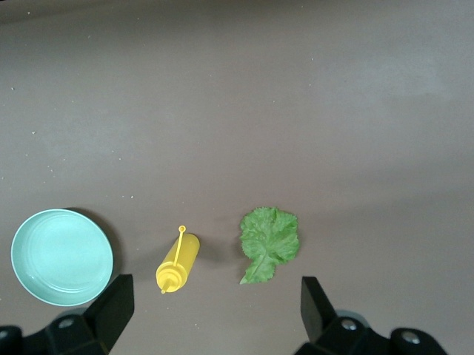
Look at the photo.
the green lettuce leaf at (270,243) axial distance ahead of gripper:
0.381 metres.
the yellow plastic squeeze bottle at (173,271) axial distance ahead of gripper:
0.248 metres.
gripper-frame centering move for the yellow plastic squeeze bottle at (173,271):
Left by 0.083 metres / down by 0.107 metres.
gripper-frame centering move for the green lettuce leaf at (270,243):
Right by 0.076 metres / down by 0.111 metres.
